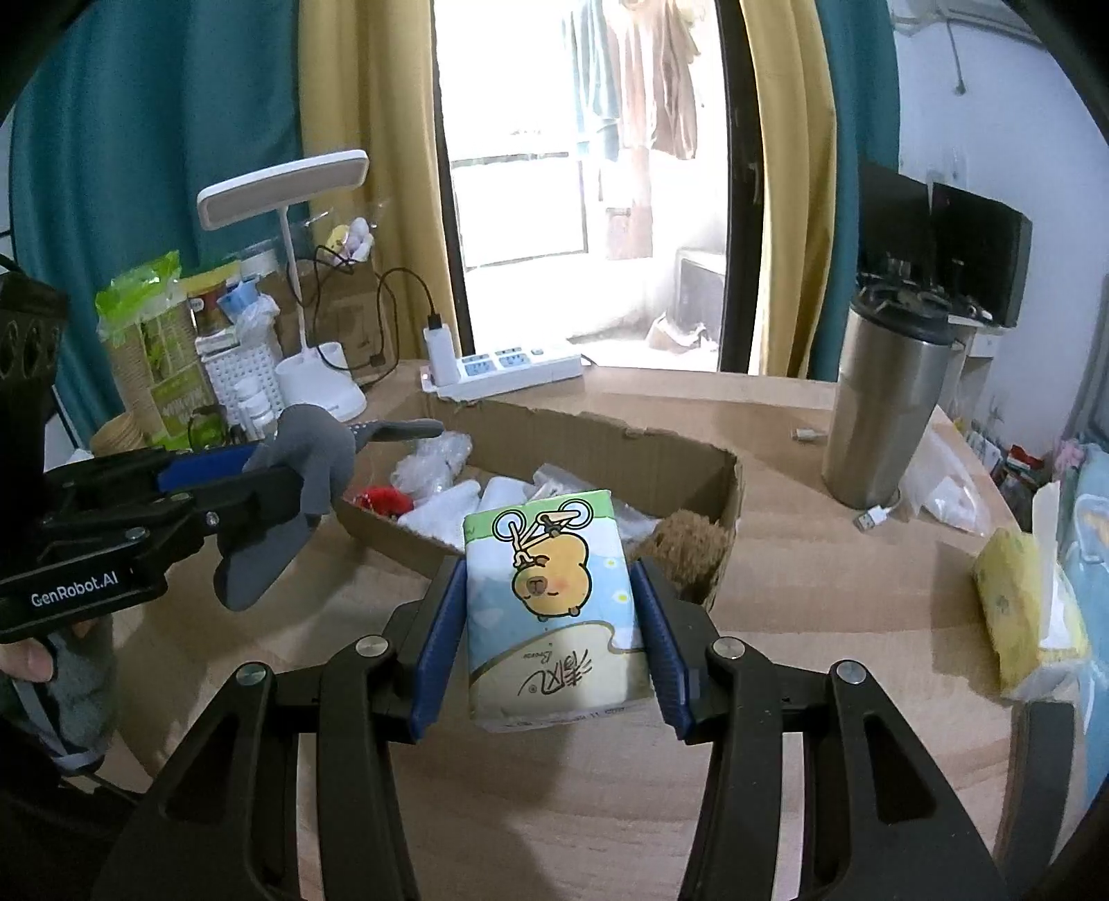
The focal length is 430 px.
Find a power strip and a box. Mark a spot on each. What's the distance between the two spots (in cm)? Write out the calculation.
Power strip: pixel (502, 370), depth ≈ 47.6 cm
Box: pixel (656, 470), depth ≈ 28.1 cm
Gap across the image ≈ 16.3 cm
Depth gap = 47.6 − 28.1 = 19.5 cm
Distance = √(gap across the image² + depth gap²) = √(16.3² + 19.5²) = 25.4 cm
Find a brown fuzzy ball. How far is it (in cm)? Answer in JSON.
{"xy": [687, 545], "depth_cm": 19.5}
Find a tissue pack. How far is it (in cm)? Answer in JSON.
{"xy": [552, 633], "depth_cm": 9.8}
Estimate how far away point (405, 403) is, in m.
0.342
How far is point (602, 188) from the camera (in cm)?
209.6
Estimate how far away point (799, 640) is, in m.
0.205
